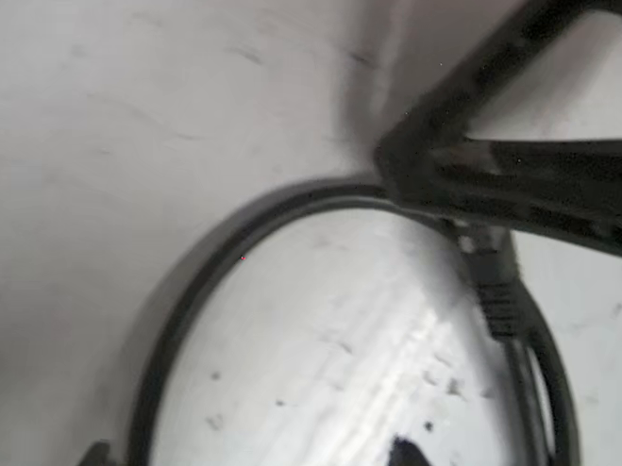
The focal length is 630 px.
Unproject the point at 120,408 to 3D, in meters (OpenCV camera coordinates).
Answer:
(-0.043, 0.035, 0.147)

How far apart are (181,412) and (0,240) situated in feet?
0.18

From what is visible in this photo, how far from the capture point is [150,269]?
148 millimetres

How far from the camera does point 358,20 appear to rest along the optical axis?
0.16 metres

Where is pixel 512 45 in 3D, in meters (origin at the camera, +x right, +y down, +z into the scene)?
(0.037, -0.033, 0.120)

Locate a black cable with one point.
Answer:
(161, 340)

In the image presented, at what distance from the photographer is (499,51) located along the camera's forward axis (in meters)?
0.12

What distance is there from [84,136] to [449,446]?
114 millimetres

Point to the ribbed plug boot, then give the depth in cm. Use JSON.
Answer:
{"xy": [496, 285], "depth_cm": 16.8}

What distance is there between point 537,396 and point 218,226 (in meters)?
0.09

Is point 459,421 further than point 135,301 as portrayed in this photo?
Yes

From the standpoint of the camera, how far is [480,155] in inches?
5.83

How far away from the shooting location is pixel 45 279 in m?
0.14

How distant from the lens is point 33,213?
0.457ft

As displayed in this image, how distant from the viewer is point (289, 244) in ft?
0.52

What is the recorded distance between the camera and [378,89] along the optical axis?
16.5 centimetres
